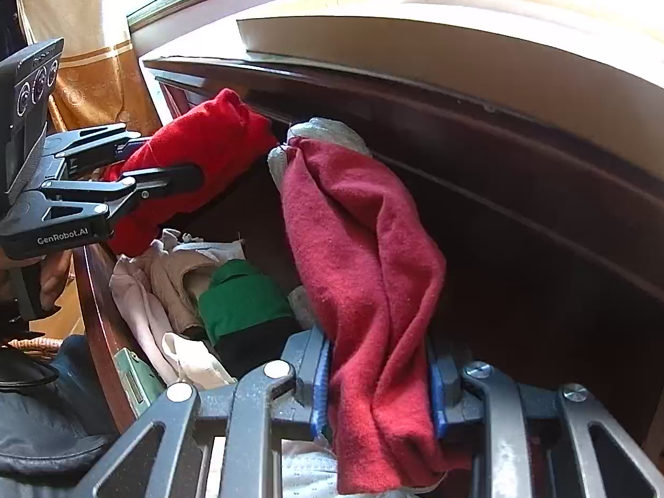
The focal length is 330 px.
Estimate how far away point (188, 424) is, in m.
0.056
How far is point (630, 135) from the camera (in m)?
0.079
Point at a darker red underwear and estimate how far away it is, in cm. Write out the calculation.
Location: (365, 282)
Edges: (314, 315), (441, 289)
Span in pixels = sqrt((441 - 314)^2 + (315 - 289)^2) = 130 px
Real span: about 3.9 cm
Distance = focal length * real span / span in pixels = 330 * 3.9 / 130 = 9.9 cm
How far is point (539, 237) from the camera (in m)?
0.132
